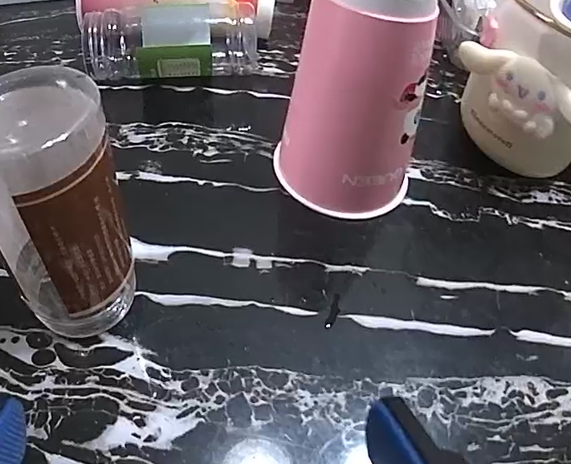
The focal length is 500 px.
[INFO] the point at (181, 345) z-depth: 23.2 cm
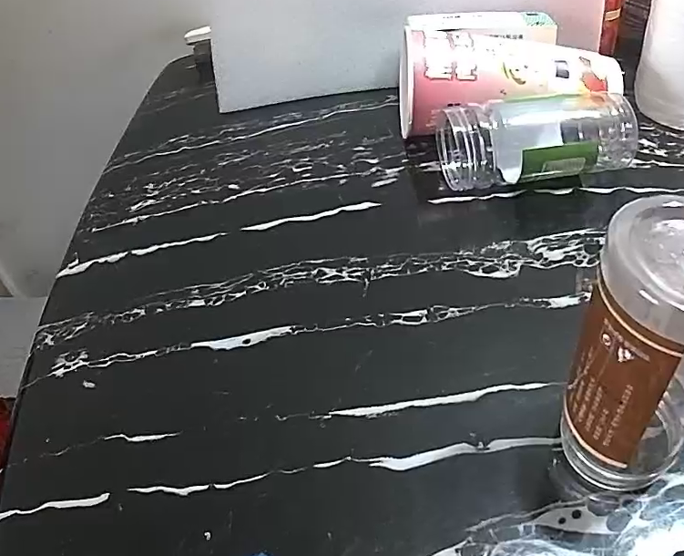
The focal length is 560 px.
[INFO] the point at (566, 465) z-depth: 22.6 cm
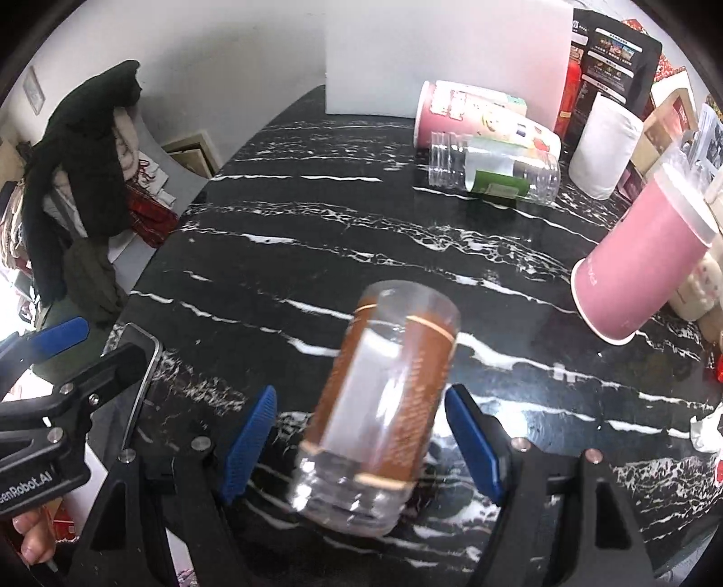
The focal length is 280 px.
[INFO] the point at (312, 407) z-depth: 17.2 cm
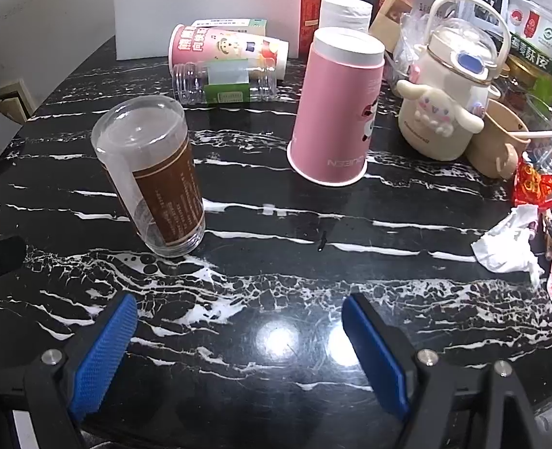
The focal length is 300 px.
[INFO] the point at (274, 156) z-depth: 31.5 cm
